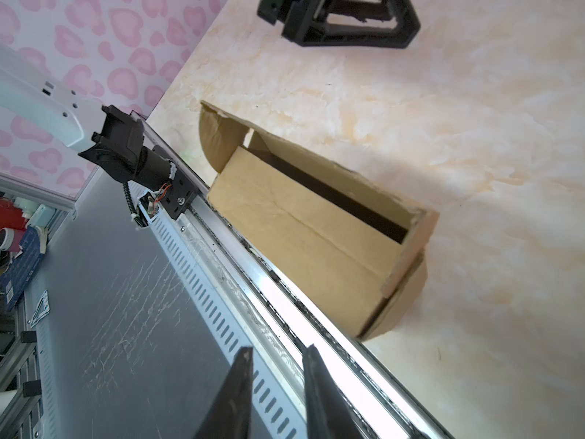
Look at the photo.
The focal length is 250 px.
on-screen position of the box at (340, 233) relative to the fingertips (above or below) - above
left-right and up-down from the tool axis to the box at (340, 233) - right 35 millimeters / up 20 millimeters
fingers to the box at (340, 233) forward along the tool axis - 58 millimeters
